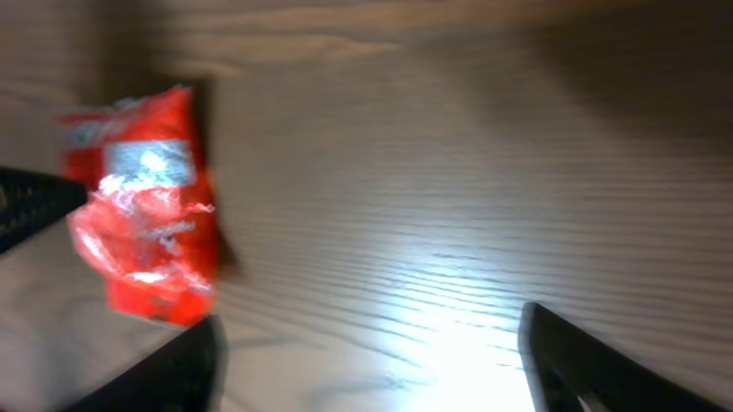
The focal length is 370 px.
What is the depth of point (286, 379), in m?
0.259
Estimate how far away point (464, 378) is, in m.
0.203
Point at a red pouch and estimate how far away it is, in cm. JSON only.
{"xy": [143, 227], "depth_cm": 24.4}
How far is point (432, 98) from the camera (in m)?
0.186
